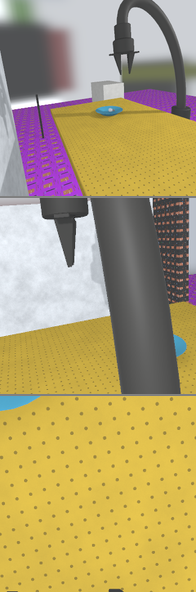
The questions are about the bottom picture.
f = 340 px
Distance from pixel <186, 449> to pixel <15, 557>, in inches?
8.0 in or so.

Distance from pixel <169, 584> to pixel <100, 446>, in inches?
6.6 in or so.

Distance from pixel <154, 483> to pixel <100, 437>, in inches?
2.9 in or so.

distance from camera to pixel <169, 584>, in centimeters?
About 37.9 cm from the camera.

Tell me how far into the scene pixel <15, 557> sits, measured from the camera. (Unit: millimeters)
About 348 mm from the camera.

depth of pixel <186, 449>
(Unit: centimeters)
About 35.4 cm.

